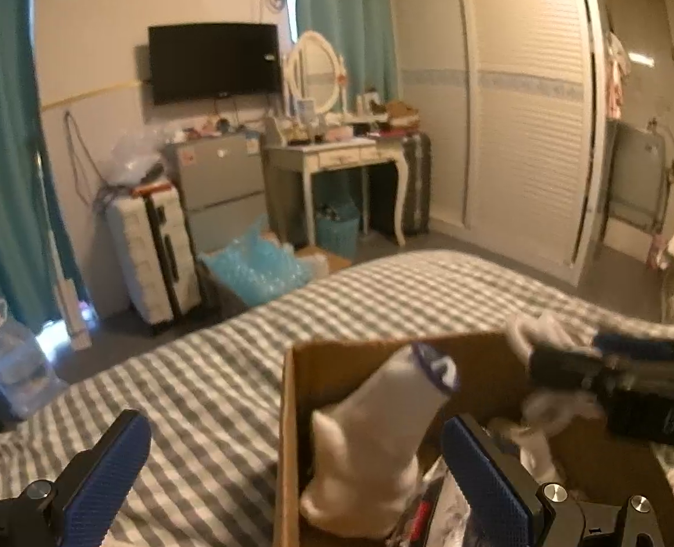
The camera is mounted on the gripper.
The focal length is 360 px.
I'm checking: the spot at pixel 293,93 further than 100 centimeters from the camera? Reply YES or NO. Answer: YES
Which has the larger distance to the camera, the spot at pixel 482,265 or the spot at pixel 435,232? Answer: It's the spot at pixel 435,232.
What distance is there between the spot at pixel 435,232 and the spot at pixel 372,224 in centimeters? Roughly is fine. Answer: It comes to 46 centimeters.
The spot at pixel 372,224 and the spot at pixel 413,424: which of them is farther from the lens? Answer: The spot at pixel 372,224, by depth.
Does the spot at pixel 459,526 appear deeper in the image than the spot at pixel 386,242? Reply YES or NO. Answer: NO
Now find how far the spot at pixel 413,424 is from the spot at pixel 386,242. (in centimeters) Roughly is fine. Answer: About 221 centimeters, straight-line.
For the log: distance between the spot at pixel 293,93 and the spot at pixel 482,265 in centimeters? Roughly is fine. Answer: My estimate is 175 centimeters.
